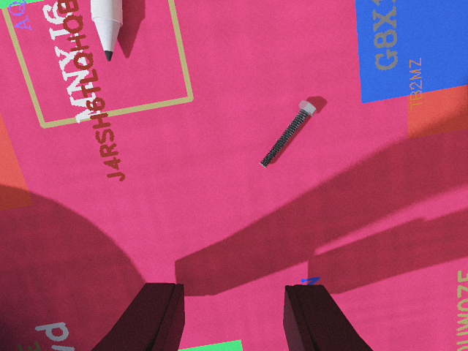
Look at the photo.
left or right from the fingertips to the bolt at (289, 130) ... right
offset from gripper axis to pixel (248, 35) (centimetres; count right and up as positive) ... (0, 8)
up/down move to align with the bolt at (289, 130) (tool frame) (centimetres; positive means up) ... 5
